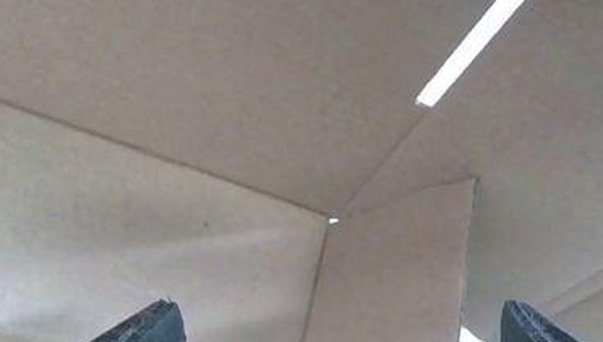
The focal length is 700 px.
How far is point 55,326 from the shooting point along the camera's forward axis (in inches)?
7.12

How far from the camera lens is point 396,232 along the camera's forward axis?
0.205 m

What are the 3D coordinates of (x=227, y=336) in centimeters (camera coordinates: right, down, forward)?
(-2.0, 4.6, 19.5)

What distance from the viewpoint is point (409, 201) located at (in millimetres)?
208

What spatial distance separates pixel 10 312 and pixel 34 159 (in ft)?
0.145

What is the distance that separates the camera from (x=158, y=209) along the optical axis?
20.8 cm

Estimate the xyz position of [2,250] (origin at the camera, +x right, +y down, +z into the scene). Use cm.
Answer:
(-7.6, 2.1, 18.6)

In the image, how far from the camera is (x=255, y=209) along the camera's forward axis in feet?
0.719

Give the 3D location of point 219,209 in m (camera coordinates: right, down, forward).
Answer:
(-0.024, 0.012, 0.215)

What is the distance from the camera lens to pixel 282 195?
0.726 feet

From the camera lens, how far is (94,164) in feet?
0.680

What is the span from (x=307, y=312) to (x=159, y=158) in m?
0.064

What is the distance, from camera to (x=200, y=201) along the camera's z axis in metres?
0.214

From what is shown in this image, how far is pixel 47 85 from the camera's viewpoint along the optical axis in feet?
0.660
